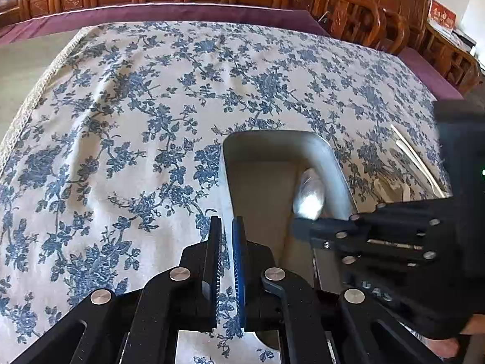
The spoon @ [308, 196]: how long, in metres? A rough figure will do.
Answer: 0.04 metres.
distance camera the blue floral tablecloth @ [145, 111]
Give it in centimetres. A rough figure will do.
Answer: 35 centimetres.
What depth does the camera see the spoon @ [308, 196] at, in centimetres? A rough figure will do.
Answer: 19 centimetres.
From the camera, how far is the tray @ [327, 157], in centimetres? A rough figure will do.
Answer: 27 centimetres.
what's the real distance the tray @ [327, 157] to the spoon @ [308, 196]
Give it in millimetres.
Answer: 101 millimetres.
